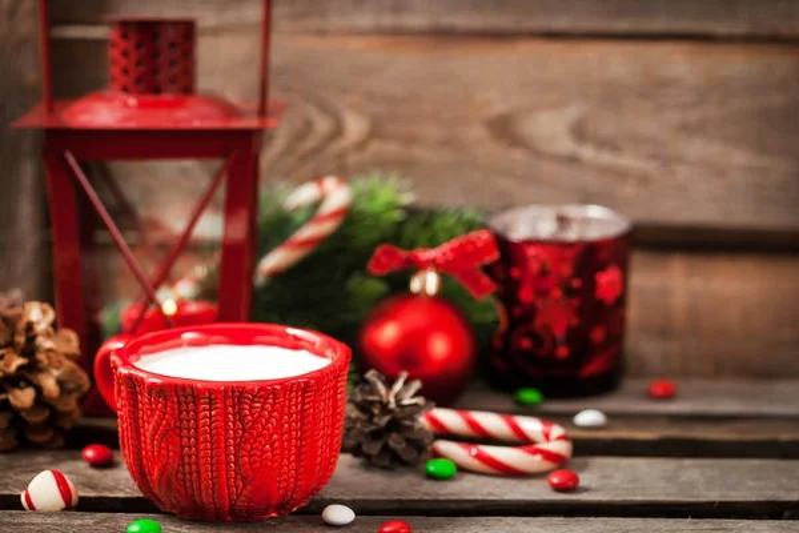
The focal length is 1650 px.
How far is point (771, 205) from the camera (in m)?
1.056
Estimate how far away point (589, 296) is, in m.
0.956
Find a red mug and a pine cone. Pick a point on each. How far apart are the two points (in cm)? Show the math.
Red mug: at (225, 423), depth: about 76.5 cm
Pine cone: at (386, 421), depth: about 86.2 cm
Difference in the image plane: about 7.4 cm
Depth difference = 86.2 - 76.5 = 9.7 cm
Distance = sqrt(difference in the image plane^2 + depth difference^2) = sqrt(7.4^2 + 9.7^2) = 12.2 cm
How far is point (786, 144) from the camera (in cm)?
104.8
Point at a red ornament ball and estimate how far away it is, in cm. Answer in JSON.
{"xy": [420, 344], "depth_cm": 92.8}
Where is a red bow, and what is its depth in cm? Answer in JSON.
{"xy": [445, 260], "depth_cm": 94.7}
